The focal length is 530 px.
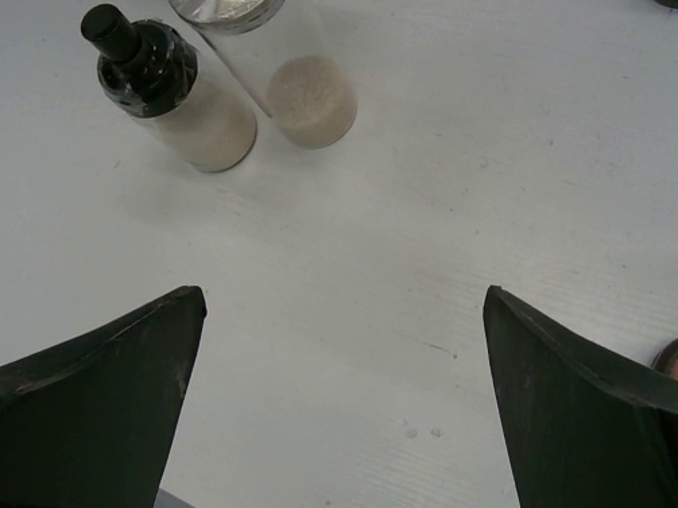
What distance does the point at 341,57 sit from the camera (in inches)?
16.30

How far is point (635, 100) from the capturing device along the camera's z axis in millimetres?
343

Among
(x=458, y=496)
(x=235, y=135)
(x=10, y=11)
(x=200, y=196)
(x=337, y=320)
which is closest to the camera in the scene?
(x=458, y=496)

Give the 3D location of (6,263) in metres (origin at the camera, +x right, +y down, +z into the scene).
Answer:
(-0.279, 0.008, 0.453)

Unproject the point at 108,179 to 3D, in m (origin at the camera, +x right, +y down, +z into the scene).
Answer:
(-0.192, -0.062, 0.446)

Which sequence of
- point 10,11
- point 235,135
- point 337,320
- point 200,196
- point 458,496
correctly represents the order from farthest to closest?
point 10,11 > point 200,196 > point 235,135 > point 337,320 > point 458,496

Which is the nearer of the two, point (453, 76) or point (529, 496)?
point (529, 496)

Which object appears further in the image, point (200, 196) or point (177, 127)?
point (200, 196)

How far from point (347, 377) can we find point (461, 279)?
10.0 cm

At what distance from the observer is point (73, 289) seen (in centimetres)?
42.8

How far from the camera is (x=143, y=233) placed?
0.423 metres

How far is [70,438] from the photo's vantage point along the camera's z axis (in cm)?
8.6

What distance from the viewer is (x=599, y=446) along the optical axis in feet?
0.257

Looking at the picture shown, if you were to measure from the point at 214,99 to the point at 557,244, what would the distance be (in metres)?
0.245

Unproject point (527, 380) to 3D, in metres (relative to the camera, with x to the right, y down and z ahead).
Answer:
(0.040, 0.027, 0.111)

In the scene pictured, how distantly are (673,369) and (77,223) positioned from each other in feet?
1.429

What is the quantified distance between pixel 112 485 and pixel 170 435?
29 mm

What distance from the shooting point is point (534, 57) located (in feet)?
1.214

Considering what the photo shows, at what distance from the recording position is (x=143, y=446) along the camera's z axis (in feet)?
0.375

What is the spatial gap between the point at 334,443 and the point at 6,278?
0.312m

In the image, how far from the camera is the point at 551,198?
34.2cm

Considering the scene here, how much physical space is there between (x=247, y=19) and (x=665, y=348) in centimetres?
28.7

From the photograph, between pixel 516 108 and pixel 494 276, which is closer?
pixel 494 276
